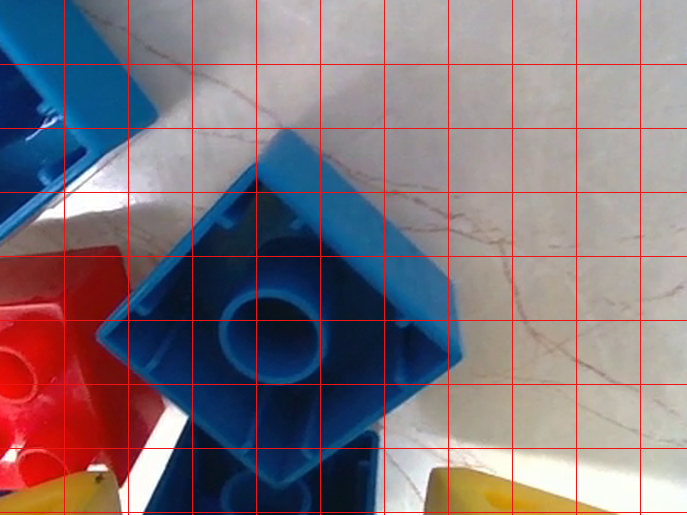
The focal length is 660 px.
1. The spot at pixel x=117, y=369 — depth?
3.8 inches
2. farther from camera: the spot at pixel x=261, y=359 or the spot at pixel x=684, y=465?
the spot at pixel x=684, y=465
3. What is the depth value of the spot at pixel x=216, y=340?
3.7 inches
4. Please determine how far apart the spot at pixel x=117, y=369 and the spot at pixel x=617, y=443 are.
3.0 inches
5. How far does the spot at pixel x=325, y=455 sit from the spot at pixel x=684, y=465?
2.3 inches
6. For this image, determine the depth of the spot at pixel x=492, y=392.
4.0 inches
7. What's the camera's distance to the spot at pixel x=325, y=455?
3.2 inches
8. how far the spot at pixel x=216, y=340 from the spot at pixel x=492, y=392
1.7 inches
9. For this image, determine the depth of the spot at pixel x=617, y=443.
4.1 inches
